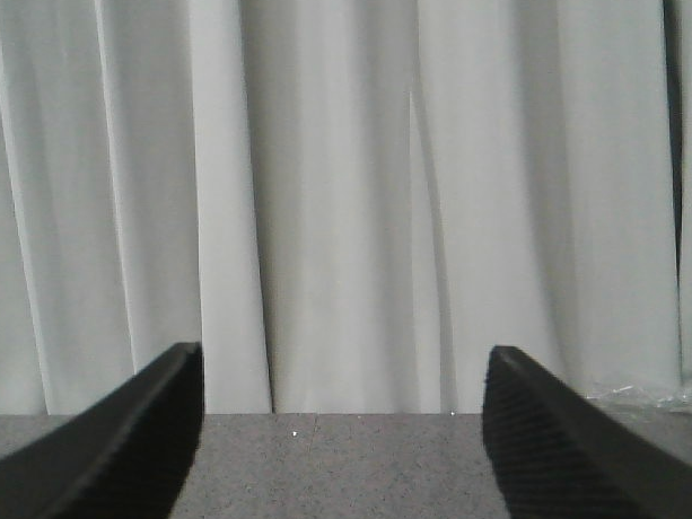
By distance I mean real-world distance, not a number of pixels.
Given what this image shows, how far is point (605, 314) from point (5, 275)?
825 mm

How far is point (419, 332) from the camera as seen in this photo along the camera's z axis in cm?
77.8

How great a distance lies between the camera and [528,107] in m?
0.704

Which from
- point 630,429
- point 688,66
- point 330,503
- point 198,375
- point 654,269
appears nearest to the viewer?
point 630,429

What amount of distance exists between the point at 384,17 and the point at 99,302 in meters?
0.544

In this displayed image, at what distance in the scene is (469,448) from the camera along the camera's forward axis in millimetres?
707

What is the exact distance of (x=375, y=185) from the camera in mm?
731

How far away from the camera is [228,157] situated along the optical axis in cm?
71.7

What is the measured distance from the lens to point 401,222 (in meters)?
0.742

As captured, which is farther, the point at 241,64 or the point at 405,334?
the point at 405,334

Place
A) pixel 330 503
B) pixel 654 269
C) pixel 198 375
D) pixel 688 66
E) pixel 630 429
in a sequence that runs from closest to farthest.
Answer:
1. pixel 630 429
2. pixel 198 375
3. pixel 330 503
4. pixel 688 66
5. pixel 654 269

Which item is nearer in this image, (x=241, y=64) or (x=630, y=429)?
(x=630, y=429)

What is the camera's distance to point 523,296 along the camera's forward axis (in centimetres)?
74.8

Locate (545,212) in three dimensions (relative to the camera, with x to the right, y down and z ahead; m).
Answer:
(0.257, -0.060, 0.724)

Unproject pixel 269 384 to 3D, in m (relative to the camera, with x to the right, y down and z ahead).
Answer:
(-0.109, 0.177, 0.803)

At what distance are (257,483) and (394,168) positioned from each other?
0.418m

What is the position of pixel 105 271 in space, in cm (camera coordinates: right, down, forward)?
(-33.4, 1.6, 78.7)

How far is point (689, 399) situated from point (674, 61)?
440mm

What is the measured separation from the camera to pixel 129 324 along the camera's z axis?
2.559 feet

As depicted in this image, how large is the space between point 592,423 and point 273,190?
0.695m

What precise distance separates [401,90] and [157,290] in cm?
42.1

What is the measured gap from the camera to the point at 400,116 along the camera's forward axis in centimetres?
71.8

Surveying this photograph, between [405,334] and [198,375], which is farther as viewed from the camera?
[405,334]
